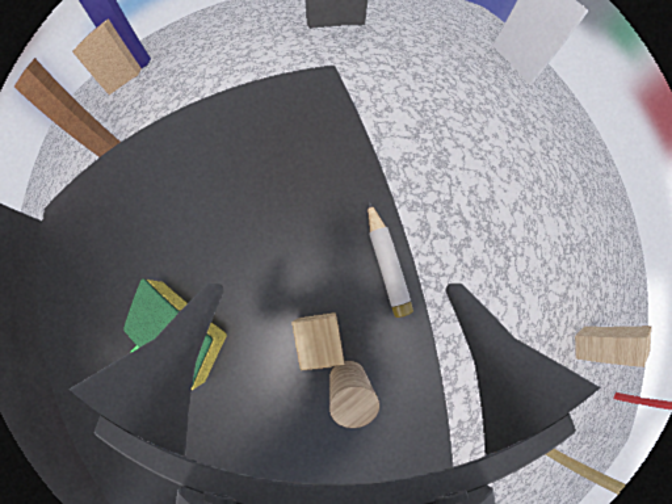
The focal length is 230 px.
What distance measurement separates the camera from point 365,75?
1.24m

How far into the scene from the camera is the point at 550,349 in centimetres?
90.8

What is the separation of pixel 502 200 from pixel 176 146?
4.778ft

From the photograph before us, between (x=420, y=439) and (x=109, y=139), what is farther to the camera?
(x=109, y=139)

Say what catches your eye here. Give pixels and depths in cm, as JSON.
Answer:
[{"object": "block", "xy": [318, 341], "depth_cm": 14.4}, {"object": "sponge", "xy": [158, 314], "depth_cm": 14.2}, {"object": "cylinder", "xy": [352, 395], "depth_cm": 11.2}, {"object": "marker", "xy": [389, 265], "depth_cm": 16.9}]

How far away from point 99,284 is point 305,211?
0.27 metres

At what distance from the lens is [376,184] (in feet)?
0.65

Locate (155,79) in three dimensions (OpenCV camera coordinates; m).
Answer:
(-1.739, -1.663, 1.288)

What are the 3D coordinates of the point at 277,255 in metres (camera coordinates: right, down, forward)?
(-0.048, 0.003, 0.184)

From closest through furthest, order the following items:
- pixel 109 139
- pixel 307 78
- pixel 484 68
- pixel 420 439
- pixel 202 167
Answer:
pixel 420 439 < pixel 202 167 < pixel 307 78 < pixel 109 139 < pixel 484 68

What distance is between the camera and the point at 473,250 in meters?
1.02

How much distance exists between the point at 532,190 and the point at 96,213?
190.2cm

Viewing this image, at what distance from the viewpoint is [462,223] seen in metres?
1.04

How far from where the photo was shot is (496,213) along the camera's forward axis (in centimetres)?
106.2

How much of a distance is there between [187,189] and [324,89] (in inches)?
7.41

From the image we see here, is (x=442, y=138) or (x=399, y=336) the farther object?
(x=442, y=138)

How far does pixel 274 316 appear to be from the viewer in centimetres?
17.5

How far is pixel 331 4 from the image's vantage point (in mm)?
1162
